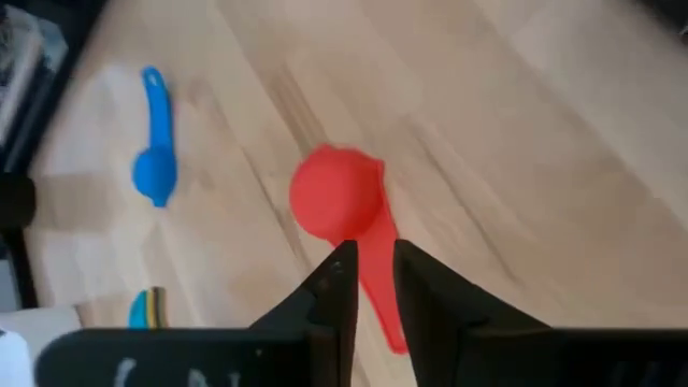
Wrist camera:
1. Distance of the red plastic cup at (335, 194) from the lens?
19.9cm
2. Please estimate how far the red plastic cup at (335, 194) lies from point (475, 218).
7.7cm
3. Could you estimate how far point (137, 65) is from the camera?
38.3cm
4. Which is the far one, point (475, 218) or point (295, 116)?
point (295, 116)
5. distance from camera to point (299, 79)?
25.2cm
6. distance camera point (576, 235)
15.9cm
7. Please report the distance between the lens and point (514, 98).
17.4cm
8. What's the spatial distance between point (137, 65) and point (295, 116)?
25.0cm
